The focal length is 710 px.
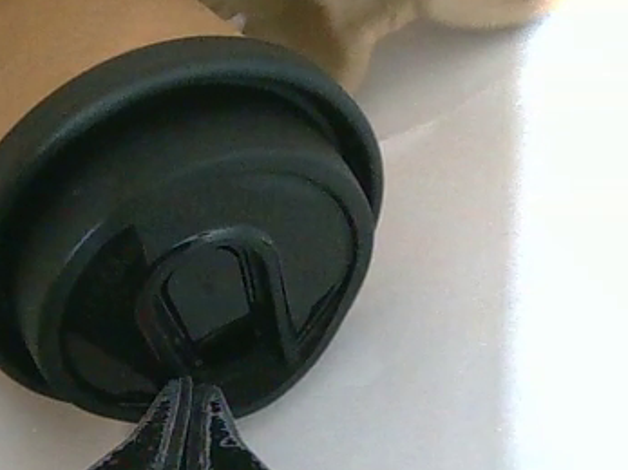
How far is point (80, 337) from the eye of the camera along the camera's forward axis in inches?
5.51

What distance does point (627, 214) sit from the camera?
0.24 m

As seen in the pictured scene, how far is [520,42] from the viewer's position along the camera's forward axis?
24.9 centimetres

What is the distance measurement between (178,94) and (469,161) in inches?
5.79

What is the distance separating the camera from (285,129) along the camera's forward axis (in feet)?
0.46

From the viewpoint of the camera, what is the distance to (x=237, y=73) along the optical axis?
13.7cm

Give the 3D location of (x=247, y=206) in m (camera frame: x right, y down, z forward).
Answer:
(-0.013, -0.005, 0.138)

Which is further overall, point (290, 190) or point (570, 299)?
point (570, 299)

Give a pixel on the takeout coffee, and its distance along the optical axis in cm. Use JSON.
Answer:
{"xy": [163, 221], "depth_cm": 13.0}

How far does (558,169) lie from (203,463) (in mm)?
190

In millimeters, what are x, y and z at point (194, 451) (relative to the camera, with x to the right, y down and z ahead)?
(-17, 31, 99)

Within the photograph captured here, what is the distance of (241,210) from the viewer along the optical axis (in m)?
0.14

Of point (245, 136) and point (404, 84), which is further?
point (404, 84)

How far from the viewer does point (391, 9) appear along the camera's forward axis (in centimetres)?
22.9

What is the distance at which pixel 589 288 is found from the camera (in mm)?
248

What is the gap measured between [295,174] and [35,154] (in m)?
0.05

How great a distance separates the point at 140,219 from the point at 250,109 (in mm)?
31

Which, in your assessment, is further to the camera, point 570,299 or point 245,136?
point 570,299
